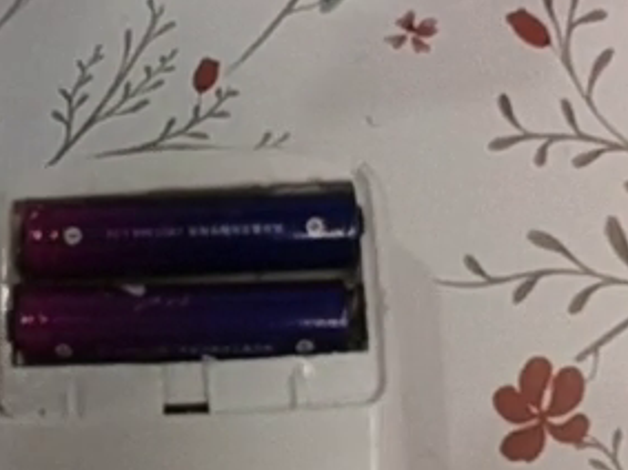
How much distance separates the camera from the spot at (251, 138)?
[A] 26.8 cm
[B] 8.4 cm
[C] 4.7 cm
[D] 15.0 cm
[D]
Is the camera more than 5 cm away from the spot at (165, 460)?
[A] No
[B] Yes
[B]
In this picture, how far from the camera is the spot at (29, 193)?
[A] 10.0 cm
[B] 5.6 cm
[A]
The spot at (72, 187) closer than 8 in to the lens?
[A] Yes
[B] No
[A]
